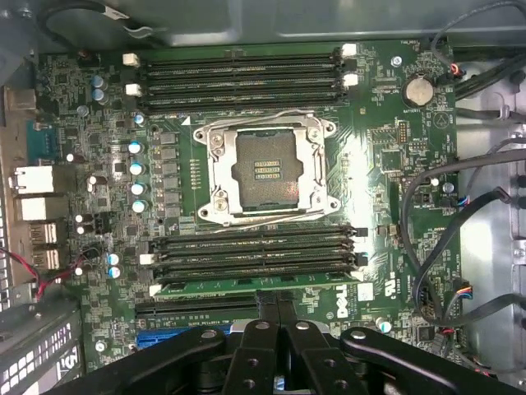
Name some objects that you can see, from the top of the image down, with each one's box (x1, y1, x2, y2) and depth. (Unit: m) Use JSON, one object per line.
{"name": "green motherboard", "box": [27, 40, 458, 370], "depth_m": 0.234}
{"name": "black cable", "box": [452, 45, 526, 63], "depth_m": 0.248}
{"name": "black cable", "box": [455, 54, 526, 100], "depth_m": 0.248}
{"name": "black cable", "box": [456, 107, 526, 123], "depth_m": 0.257}
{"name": "black cable", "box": [444, 292, 462, 318], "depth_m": 0.236}
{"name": "black cable", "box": [424, 294, 526, 328], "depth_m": 0.247}
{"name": "black cable", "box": [452, 346, 526, 375], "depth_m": 0.246}

